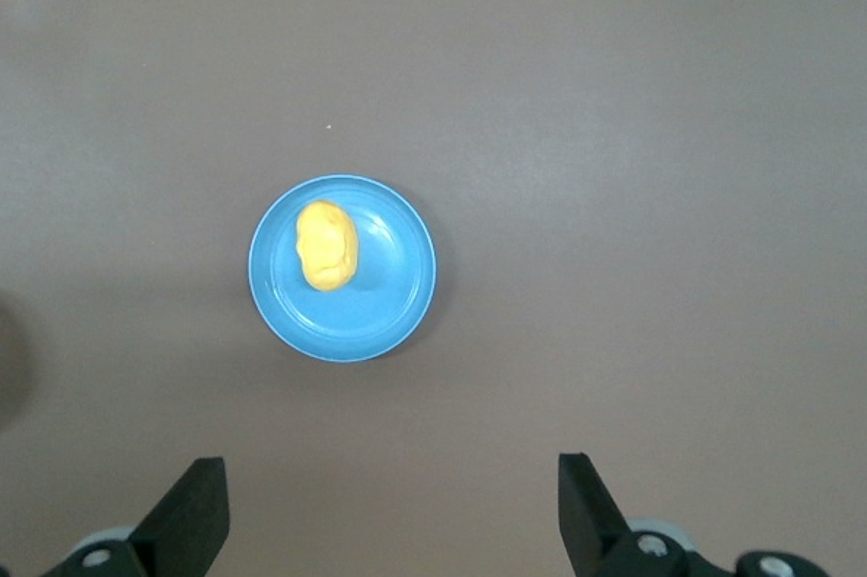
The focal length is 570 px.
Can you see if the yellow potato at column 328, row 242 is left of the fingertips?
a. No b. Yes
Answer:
b.
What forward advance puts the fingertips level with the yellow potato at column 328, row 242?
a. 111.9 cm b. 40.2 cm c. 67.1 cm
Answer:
b.
